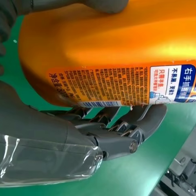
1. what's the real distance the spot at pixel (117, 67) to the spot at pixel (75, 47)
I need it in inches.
roughly 1.0 inches
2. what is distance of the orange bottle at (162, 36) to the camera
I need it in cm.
roughly 8.7 centimetres
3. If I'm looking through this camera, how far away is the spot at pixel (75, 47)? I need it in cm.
roughly 10.0 centimetres
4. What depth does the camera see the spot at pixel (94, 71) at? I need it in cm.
roughly 10.3 centimetres
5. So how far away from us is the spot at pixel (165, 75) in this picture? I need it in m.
roughly 0.096 metres
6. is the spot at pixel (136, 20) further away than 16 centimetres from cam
no
